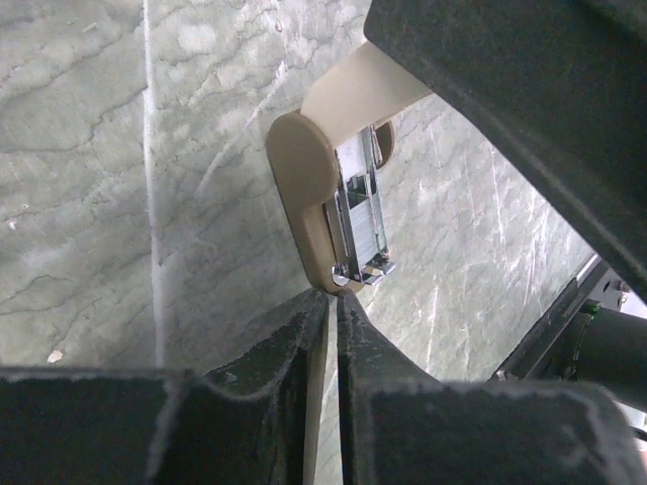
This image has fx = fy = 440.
How much distance separates the camera from pixel <25, 150>? Give it in cm. Leave out the unit.
Answer: 9.3
Which is farther out, pixel <449, 47> or pixel <305, 178>?
Answer: pixel <305, 178>
Pixel <232, 70> is it farther from camera than pixel <39, 72>? Write 1 for yes and 0 for no.
Answer: 1
